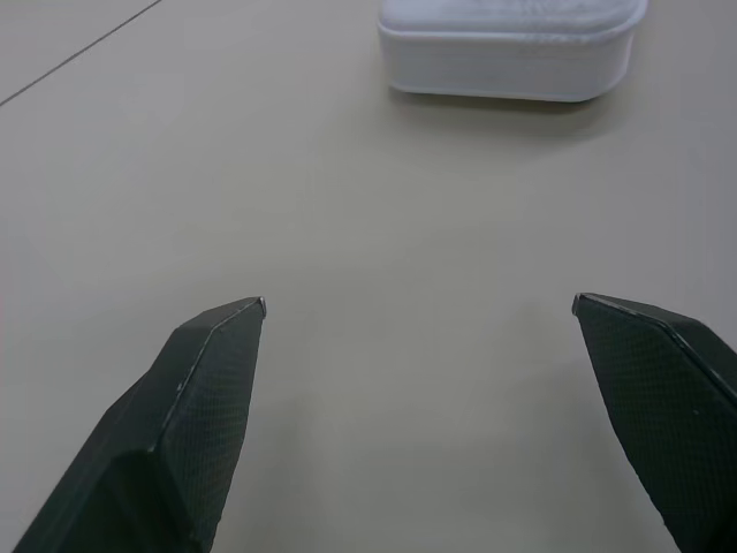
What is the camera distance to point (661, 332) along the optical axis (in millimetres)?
70

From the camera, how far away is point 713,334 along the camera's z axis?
0.069 meters

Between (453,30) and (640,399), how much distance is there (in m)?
0.122

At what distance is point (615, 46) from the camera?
13.5 cm

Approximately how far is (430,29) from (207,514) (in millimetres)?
147

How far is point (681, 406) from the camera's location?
0.067 metres

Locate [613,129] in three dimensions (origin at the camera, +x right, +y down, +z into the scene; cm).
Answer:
(8.4, -5.1, 15.4)

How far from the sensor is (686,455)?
0.217ft

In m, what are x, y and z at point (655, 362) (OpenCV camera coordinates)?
(0.046, 0.014, 0.073)

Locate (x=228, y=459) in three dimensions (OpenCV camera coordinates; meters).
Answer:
(-0.023, 0.030, 0.075)

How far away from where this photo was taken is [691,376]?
65mm

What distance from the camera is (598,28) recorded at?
131 millimetres

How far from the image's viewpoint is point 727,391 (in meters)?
0.059

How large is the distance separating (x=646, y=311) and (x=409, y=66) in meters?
0.119

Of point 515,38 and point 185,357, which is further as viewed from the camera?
point 515,38

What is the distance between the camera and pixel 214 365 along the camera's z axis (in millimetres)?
72

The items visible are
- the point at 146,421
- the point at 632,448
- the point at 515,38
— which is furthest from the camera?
the point at 515,38

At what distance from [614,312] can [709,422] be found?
0.027 meters

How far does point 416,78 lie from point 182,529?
0.152m

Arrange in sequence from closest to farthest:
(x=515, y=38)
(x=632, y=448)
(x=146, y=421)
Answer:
(x=146, y=421), (x=632, y=448), (x=515, y=38)

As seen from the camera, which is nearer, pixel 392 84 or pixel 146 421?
pixel 146 421
